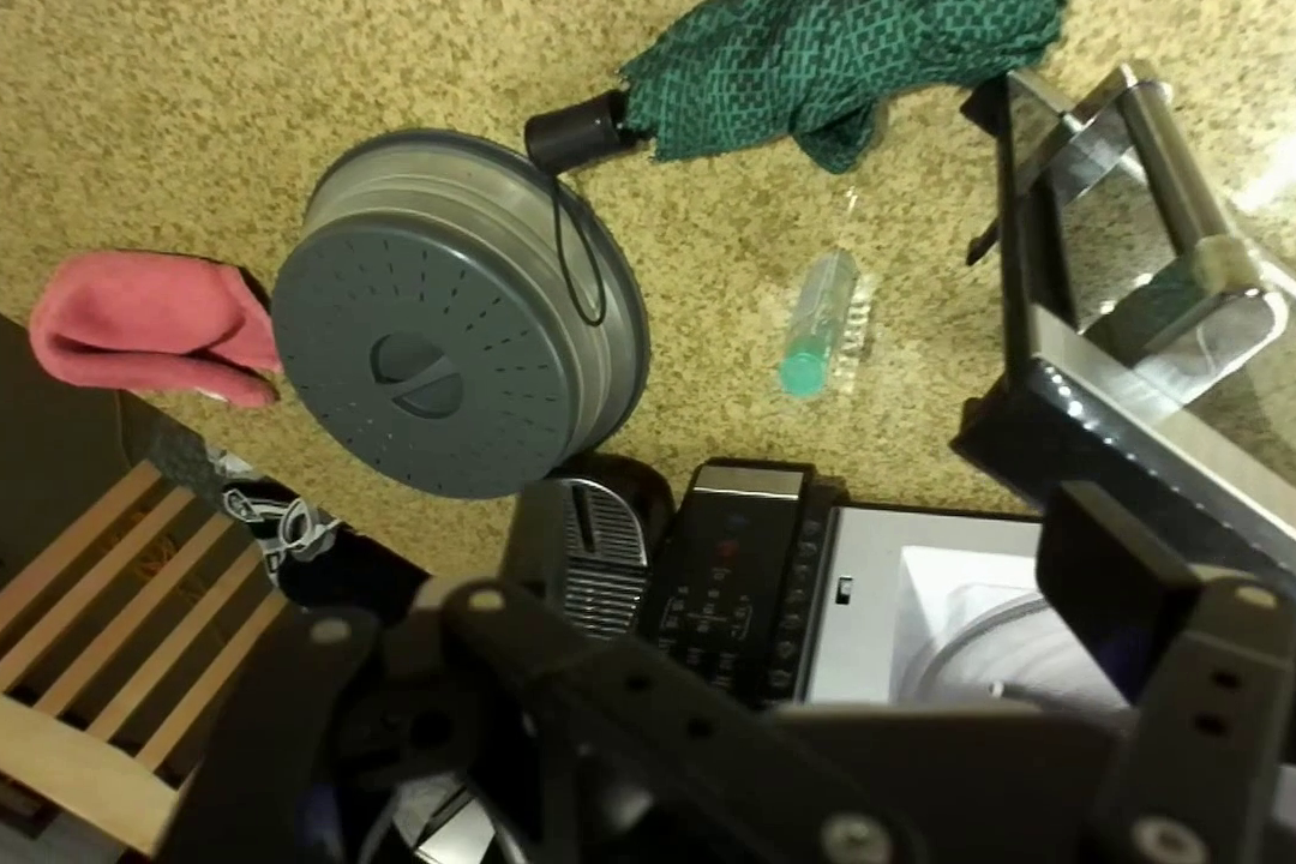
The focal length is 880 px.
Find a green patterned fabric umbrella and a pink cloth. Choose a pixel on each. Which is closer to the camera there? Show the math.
Green patterned fabric umbrella: pixel (765, 70), depth ≈ 41.0 cm
Pink cloth: pixel (151, 322), depth ≈ 66.6 cm
Depths: 41.0 < 66.6
Closer to the camera: green patterned fabric umbrella
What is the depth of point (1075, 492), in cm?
15.1
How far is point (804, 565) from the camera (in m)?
0.54
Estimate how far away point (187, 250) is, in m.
0.67
